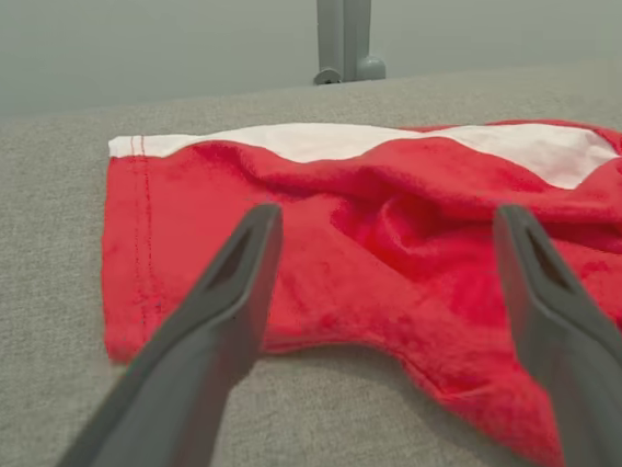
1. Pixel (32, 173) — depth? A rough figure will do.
The camera is 29 cm from pixel (32, 173).
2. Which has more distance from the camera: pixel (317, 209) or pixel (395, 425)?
That would be pixel (317, 209).
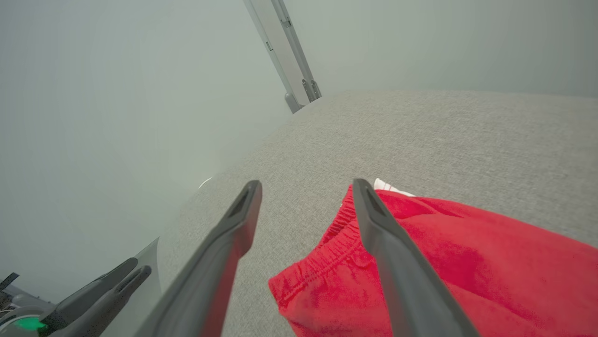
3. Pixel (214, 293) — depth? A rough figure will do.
The camera is 6 cm from pixel (214, 293).
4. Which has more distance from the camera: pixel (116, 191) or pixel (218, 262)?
That would be pixel (116, 191).
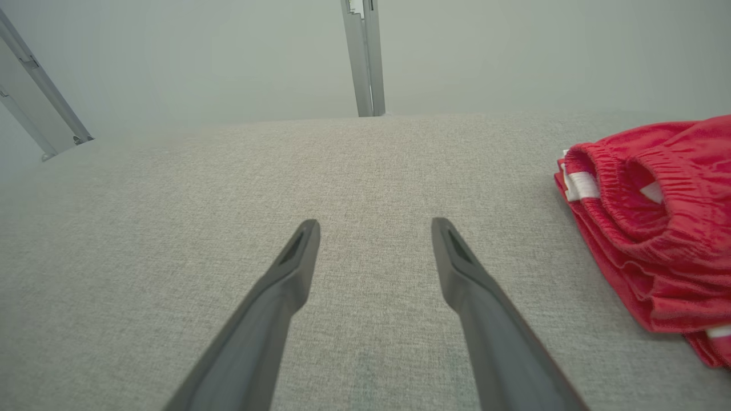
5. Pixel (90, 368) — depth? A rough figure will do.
The camera is 17 cm from pixel (90, 368).
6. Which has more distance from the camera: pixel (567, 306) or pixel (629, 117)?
That would be pixel (629, 117).
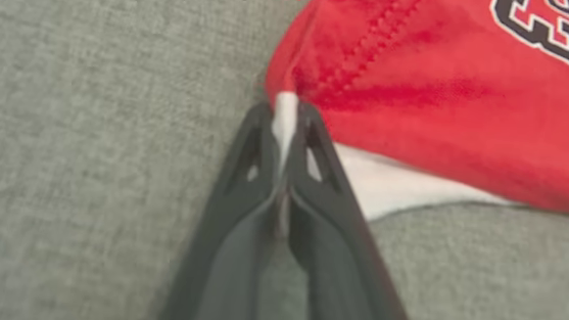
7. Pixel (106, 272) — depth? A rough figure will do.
The camera is 8 cm from pixel (106, 272).
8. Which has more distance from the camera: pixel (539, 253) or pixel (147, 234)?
That would be pixel (539, 253).
